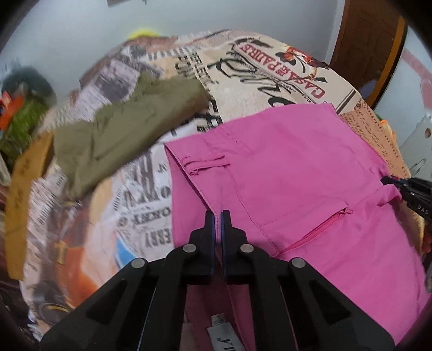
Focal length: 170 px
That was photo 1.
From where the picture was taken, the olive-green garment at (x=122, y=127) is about 8.8 inches away.
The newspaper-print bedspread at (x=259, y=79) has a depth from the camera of 11.5 inches.
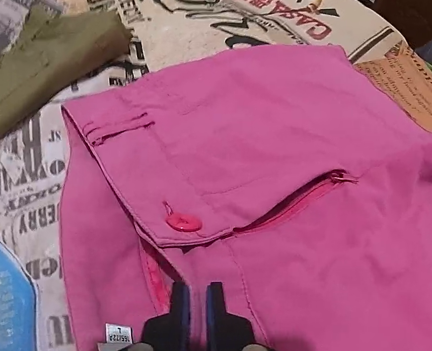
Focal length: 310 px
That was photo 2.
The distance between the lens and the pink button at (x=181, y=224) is 5.7 inches.
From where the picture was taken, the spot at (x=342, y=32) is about 14.2 inches away.
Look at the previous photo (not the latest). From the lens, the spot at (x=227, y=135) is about 8.1 inches away.
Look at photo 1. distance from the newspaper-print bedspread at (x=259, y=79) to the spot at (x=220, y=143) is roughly 8.0 inches
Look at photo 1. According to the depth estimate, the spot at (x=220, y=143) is 7.6 inches from the camera.
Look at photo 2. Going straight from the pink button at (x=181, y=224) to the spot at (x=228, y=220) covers 1.0 inches.
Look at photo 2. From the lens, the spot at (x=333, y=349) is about 4.4 inches away.
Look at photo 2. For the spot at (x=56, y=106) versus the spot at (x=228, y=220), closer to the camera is the spot at (x=228, y=220).
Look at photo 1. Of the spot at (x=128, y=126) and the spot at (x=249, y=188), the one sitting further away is the spot at (x=128, y=126).
